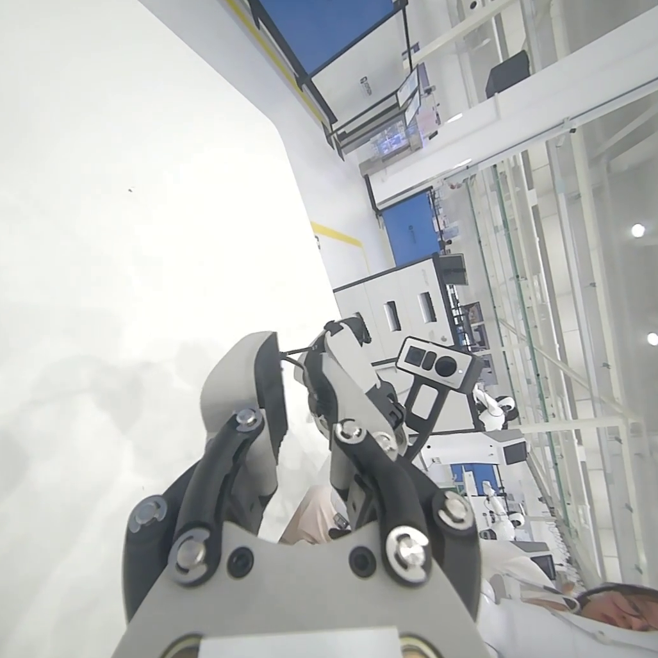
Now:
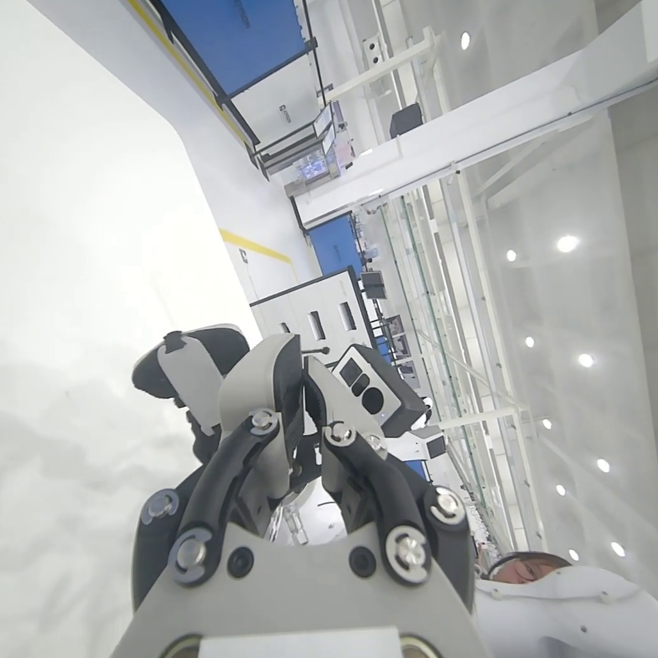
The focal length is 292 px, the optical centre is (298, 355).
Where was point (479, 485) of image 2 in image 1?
[563, 500]
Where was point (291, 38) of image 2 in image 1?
[379, 3]
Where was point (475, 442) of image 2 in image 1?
[563, 452]
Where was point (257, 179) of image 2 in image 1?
[333, 160]
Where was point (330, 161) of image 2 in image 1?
[412, 132]
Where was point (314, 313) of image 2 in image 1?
[390, 303]
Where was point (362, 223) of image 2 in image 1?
[442, 199]
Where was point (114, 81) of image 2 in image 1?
[226, 89]
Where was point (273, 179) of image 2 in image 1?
[349, 158]
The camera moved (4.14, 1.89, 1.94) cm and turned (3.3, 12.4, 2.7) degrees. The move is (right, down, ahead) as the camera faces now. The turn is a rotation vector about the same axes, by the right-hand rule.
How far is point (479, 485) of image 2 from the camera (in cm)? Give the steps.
Match in image 1: (563, 500)
Lens distortion: too large to triangulate
Estimated depth ~ 438.9 cm
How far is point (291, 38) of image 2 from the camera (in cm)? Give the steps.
Match in image 1: (379, 3)
Lens distortion: too large to triangulate
Estimated depth ~ 209.8 cm
